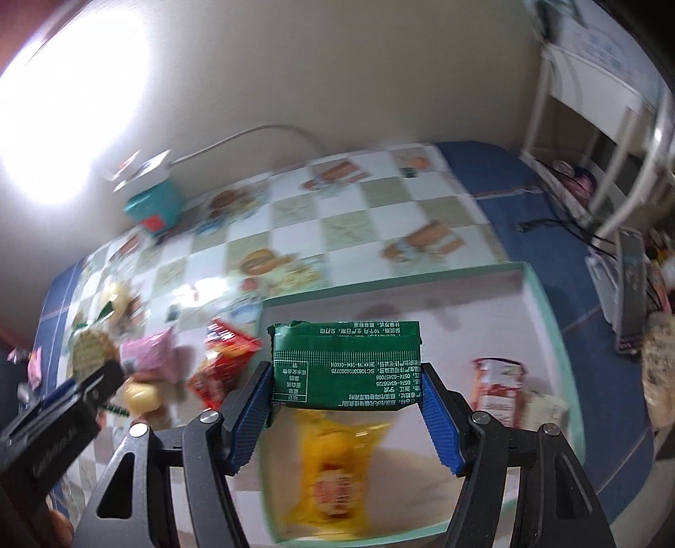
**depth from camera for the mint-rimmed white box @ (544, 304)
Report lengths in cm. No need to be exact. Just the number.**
21

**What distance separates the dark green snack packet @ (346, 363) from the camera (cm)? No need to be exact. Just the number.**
11

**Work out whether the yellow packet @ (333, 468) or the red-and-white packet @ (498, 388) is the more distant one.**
red-and-white packet

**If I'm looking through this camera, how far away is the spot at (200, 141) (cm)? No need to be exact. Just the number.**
32

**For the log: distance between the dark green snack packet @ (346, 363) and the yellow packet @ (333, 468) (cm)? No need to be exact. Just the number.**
9

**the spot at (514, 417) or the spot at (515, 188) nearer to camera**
spot at (514, 417)

